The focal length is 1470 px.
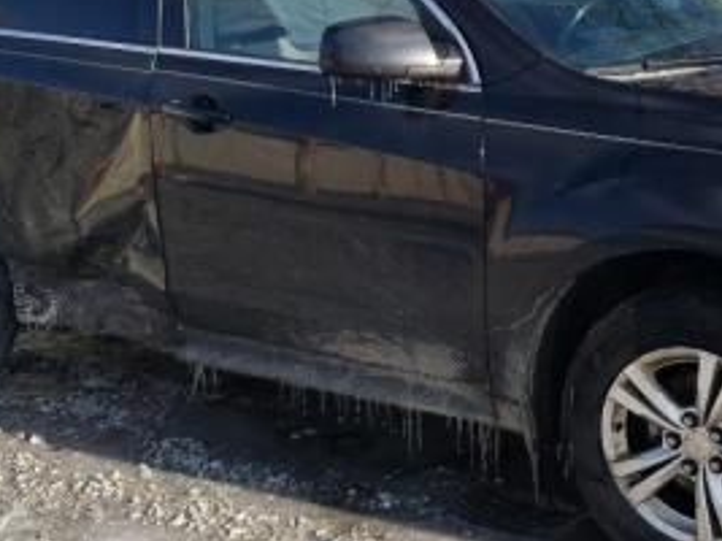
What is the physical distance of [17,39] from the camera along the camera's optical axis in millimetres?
5260

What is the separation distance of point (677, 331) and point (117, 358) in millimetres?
3087

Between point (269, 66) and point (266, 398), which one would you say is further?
point (266, 398)

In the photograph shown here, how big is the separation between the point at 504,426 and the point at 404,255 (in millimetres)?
567

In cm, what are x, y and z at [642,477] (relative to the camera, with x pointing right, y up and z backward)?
(76, -56, -389)

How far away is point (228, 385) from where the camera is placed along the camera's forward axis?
5765mm

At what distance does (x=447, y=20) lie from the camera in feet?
13.6

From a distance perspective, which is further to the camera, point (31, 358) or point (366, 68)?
point (31, 358)

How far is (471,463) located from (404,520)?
0.48 m

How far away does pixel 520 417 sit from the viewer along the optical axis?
413 centimetres

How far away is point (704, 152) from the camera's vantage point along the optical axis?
366 centimetres

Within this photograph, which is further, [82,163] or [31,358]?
[31,358]

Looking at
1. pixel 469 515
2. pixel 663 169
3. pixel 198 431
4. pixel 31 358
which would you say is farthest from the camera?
pixel 31 358

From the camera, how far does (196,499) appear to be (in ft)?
15.5

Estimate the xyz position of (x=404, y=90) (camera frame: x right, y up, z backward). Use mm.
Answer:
(125, 511, -4187)

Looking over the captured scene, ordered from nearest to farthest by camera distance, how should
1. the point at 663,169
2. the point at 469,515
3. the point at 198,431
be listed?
the point at 663,169 < the point at 469,515 < the point at 198,431

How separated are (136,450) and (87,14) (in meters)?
1.49

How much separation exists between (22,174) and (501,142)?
6.53 feet

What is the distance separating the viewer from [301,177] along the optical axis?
442 cm

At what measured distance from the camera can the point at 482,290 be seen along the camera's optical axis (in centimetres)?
407

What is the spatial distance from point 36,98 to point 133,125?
50 centimetres

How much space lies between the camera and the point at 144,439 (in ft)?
17.3

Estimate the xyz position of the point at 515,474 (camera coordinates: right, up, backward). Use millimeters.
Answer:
(503, -667, -4755)
